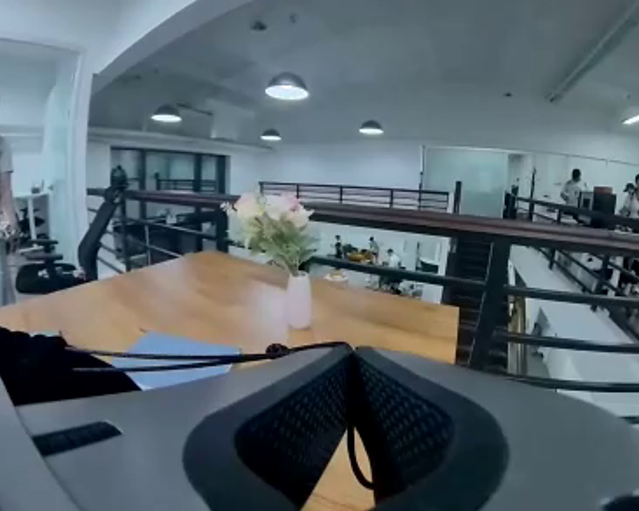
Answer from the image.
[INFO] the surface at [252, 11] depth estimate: 2.36 m
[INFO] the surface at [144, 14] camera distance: 1.32 m
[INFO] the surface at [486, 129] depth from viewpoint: 4.15 m
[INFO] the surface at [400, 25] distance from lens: 2.40 m
